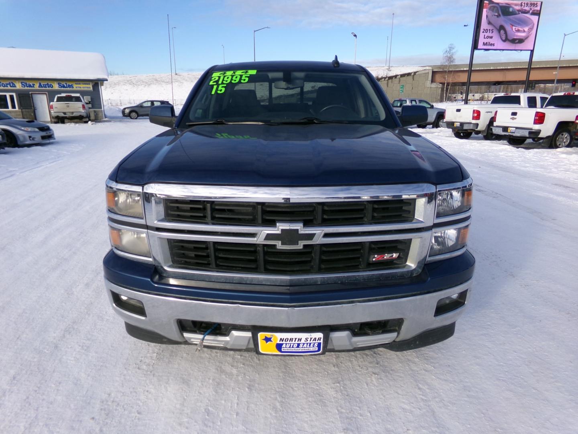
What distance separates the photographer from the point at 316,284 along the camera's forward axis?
6.38 ft

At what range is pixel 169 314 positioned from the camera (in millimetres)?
1950

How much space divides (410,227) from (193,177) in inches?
42.3

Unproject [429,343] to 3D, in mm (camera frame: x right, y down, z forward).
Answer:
(773, 697, 2184)

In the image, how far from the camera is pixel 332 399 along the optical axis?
7.07ft

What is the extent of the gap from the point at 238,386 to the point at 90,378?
2.79 ft

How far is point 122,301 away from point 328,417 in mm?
1238

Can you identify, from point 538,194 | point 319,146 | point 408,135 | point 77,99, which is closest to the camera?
point 319,146

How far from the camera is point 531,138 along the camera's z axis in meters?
12.6

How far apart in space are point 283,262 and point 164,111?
228cm

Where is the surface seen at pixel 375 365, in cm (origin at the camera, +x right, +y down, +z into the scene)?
(53, 90, 243)

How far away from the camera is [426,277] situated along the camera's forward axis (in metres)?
2.00

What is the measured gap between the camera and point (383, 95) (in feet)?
11.3

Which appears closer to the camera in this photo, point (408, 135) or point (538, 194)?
point (408, 135)

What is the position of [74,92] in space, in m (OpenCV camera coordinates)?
(-15.94, -9.26, 29.47)

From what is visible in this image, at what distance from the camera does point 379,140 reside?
97.8 inches

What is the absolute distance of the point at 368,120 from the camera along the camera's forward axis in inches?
126

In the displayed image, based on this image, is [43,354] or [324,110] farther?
[324,110]

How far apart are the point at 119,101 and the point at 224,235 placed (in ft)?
247

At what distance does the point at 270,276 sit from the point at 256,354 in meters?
0.58

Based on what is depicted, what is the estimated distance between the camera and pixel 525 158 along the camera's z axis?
10.8 metres

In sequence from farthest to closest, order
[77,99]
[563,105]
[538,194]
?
1. [77,99]
2. [563,105]
3. [538,194]

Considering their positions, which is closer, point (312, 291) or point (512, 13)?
point (312, 291)
